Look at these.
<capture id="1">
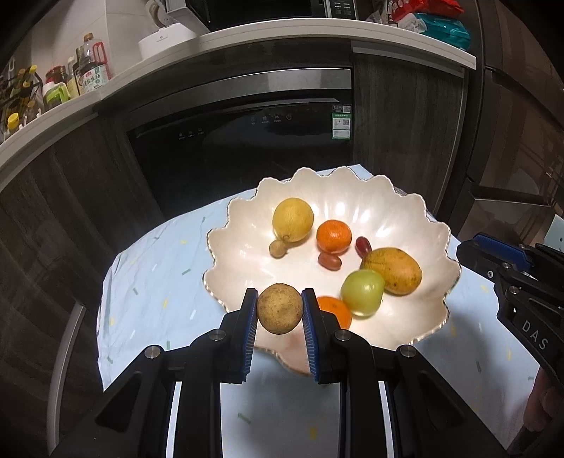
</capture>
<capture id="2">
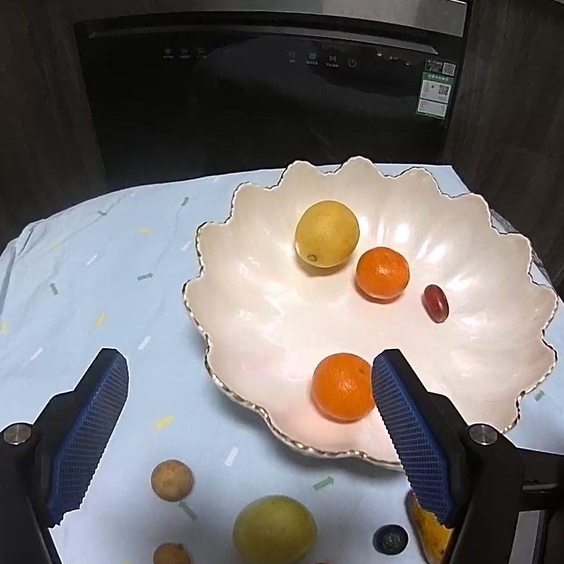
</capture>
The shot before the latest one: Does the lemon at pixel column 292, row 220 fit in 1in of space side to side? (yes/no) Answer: No
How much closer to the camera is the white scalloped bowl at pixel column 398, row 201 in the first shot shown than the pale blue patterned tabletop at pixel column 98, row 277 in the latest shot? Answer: 3.6in
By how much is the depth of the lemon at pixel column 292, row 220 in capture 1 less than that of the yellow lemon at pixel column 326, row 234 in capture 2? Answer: 2.1in
